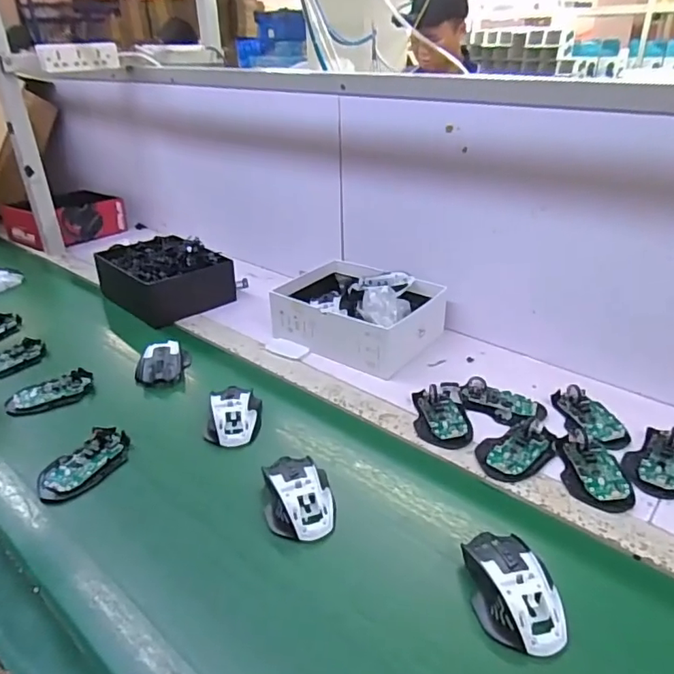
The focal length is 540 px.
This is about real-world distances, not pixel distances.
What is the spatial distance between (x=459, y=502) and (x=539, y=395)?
0.258 meters

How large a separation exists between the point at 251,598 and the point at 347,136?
29.57 inches

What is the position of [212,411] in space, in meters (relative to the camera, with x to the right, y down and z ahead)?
(-0.162, 0.097, 0.697)

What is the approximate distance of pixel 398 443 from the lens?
68.1cm

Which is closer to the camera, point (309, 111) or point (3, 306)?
point (3, 306)

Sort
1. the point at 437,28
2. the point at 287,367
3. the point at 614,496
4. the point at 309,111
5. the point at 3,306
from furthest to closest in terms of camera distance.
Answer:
the point at 437,28, the point at 309,111, the point at 3,306, the point at 287,367, the point at 614,496

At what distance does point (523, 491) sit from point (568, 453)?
0.281 ft

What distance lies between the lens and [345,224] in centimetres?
102.6

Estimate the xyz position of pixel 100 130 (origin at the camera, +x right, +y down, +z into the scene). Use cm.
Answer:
(-67.1, -58.6, 152.4)

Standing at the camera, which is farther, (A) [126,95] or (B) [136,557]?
(A) [126,95]

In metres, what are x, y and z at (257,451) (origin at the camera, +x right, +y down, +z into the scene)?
(-0.100, 0.144, 0.673)

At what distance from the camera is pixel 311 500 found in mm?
573

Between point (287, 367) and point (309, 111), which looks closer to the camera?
point (287, 367)

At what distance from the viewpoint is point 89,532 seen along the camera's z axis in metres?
0.567

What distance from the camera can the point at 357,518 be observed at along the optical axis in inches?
22.75

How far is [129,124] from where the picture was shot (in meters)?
1.456

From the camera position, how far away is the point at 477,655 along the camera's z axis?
444 millimetres

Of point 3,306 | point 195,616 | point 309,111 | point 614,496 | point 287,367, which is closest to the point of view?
point 195,616

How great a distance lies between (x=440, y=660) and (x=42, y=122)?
1712 millimetres

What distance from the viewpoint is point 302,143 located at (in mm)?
1265

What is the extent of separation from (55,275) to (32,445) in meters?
0.651

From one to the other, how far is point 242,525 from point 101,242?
1.067m

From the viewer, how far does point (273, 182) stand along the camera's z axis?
1.315m
